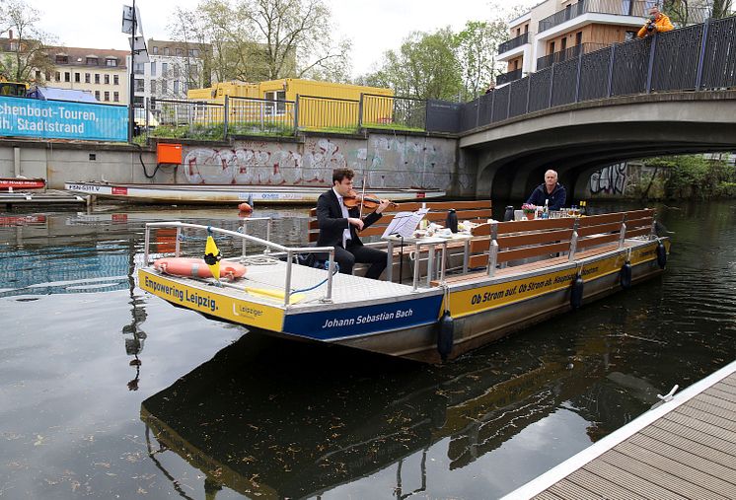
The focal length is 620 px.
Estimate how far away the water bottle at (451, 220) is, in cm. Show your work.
Opposite edges: (452, 208), (452, 233)
Physical size ≈ 32.2 cm
Size in the image = 233 − 208 = 25 px
Distance = focal length × physical size ÷ size in the image = 620 × 32.2 ÷ 25 = 798.6 cm
